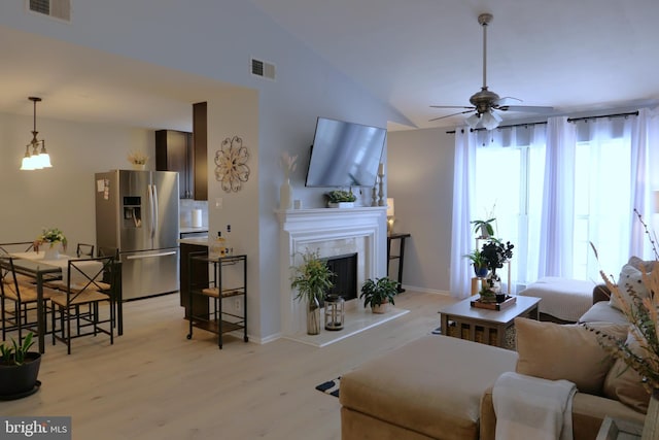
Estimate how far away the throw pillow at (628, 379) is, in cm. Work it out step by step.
Endpoints: (629, 334), (629, 407)
True size ≈ 27.5 cm
Size in the image = 407 − 334 = 73 px
Focal length ≈ 460 px
Distance = focal length × true size / size in the image = 460 × 27.5 / 73 = 173.3 cm
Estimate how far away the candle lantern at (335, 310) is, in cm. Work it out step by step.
Endpoints: (334, 295), (333, 331)
True size ≈ 39.2 cm
Size in the image = √((334 − 333)² + (331 − 295)²) = 36 px
Distance = focal length × true size / size in the image = 460 × 39.2 / 36 = 500.9 cm
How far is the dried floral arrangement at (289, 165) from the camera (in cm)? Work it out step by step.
Endpoints: (289, 153), (285, 178)
True size ≈ 25.6 cm
Size in the image = √((289 − 285)² + (178 − 153)²) = 25 px
Distance = focal length × true size / size in the image = 460 × 25.6 / 25 = 471.0 cm
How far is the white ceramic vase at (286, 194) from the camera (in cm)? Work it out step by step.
Endpoints: (286, 178), (286, 209)
True size ≈ 31.3 cm
Size in the image = 209 − 178 = 31 px
Distance = focal length × true size / size in the image = 460 × 31.3 / 31 = 464.5 cm
